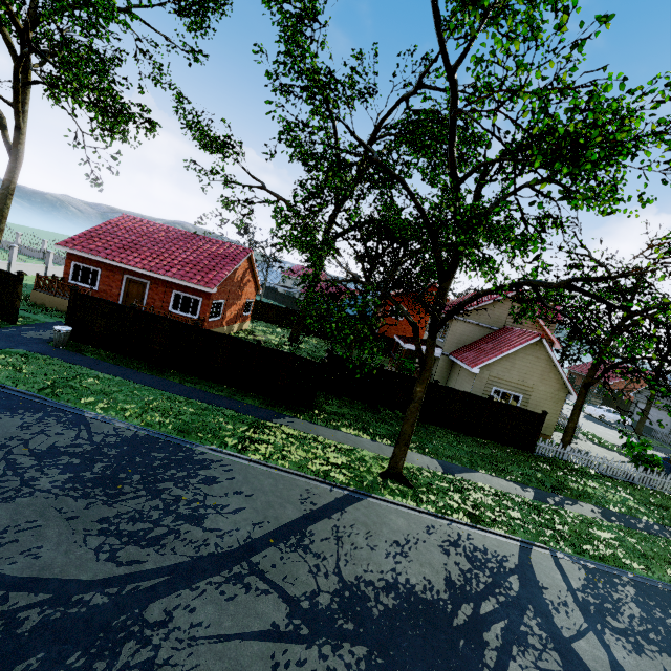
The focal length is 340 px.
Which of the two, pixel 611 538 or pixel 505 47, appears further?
pixel 611 538

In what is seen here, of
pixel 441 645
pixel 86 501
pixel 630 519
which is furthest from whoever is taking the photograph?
pixel 630 519

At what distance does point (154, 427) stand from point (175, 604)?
634 centimetres

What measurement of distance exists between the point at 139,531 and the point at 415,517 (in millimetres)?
7435

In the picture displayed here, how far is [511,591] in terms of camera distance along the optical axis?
827cm

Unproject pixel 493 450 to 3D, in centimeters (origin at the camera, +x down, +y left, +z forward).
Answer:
(592, -813, 1730)

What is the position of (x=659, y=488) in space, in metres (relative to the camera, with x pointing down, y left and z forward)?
(8.33, -17.71, 18.31)

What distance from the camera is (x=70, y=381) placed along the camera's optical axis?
1245 cm

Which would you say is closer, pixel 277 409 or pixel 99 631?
pixel 99 631

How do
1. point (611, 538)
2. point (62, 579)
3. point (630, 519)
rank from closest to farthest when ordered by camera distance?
point (62, 579) → point (611, 538) → point (630, 519)

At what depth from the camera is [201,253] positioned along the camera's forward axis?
24.3 meters

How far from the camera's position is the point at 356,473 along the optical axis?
11562 mm

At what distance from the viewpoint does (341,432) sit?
14562 mm

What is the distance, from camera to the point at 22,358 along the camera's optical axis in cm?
1302

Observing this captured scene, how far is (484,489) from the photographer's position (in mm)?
13078

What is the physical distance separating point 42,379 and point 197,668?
11.6m

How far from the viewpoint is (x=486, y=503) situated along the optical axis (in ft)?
39.2

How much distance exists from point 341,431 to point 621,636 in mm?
9806

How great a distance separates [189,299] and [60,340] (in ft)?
26.0

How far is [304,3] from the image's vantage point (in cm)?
1877

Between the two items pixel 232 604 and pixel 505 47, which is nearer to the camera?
pixel 505 47

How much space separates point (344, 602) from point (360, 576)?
32.5 inches

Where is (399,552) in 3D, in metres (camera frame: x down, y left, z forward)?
(5.53, -1.65, 8.56)
